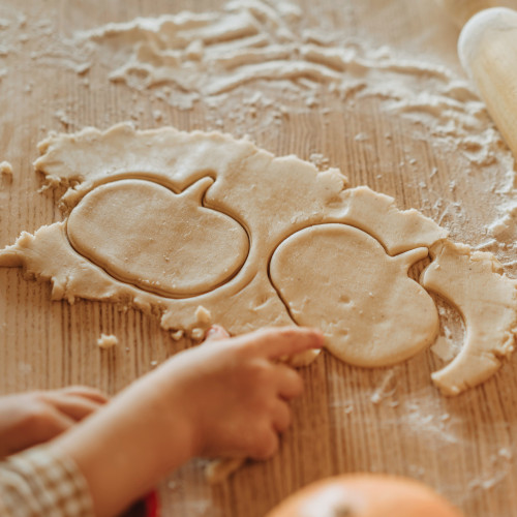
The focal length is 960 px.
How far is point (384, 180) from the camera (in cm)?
44.5
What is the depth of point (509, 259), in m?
0.416
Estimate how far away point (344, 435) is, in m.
0.366
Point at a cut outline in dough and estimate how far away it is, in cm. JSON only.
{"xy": [176, 191], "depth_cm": 42.7}
